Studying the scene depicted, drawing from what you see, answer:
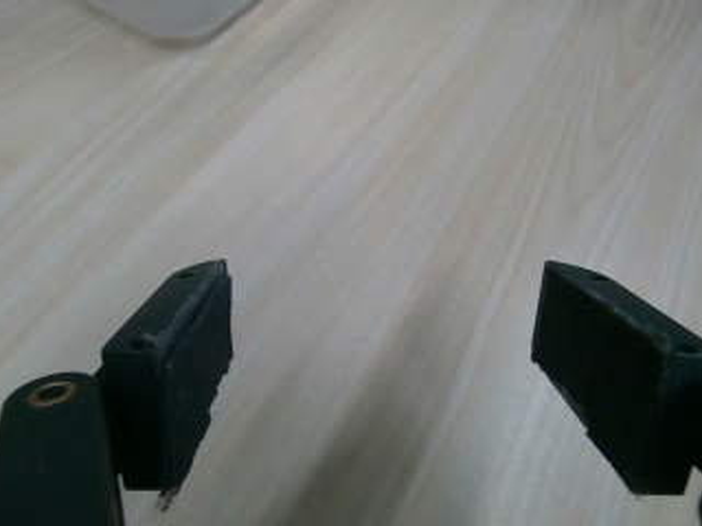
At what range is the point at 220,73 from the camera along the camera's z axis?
0.602 feet

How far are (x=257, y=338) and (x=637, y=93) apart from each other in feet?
0.645

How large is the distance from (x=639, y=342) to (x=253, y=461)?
0.304ft

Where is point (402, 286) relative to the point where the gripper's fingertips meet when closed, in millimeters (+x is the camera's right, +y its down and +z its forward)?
(8, 1, 38)

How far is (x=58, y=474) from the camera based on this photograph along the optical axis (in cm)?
4.9

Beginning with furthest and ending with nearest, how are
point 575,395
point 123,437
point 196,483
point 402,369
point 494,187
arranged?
point 494,187 > point 402,369 > point 196,483 > point 575,395 > point 123,437

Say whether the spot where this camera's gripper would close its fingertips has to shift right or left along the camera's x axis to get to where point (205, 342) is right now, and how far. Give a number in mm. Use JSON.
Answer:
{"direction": "left", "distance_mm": 32}

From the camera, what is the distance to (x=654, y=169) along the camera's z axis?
19.0 centimetres

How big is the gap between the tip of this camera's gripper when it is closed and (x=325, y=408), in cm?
4.0

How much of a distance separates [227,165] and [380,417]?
0.097 m

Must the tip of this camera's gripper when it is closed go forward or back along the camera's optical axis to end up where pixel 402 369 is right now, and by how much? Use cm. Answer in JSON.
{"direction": "forward", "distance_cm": 2.5}

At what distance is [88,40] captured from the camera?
18.2 centimetres

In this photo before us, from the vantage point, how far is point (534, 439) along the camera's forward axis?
13.3 centimetres

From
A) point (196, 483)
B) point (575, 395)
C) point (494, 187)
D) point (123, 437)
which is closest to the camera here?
point (123, 437)

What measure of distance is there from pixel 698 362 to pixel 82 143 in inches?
6.97

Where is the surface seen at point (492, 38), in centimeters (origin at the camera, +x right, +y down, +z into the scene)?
(6.4, -10.2, 21.6)

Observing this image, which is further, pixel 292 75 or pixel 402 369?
pixel 292 75

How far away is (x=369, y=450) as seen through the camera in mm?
126

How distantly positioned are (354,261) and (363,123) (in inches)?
2.36

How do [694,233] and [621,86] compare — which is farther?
[621,86]

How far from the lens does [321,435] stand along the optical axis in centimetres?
12.6

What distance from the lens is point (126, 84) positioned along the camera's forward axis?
0.174 meters

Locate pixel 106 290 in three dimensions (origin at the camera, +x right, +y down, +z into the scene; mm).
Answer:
(-71, 8, 137)

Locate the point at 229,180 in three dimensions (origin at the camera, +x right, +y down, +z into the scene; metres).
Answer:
(-0.041, -0.028, 0.161)

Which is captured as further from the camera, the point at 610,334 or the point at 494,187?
the point at 494,187

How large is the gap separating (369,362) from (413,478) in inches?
1.28

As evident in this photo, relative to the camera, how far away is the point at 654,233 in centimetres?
17.4
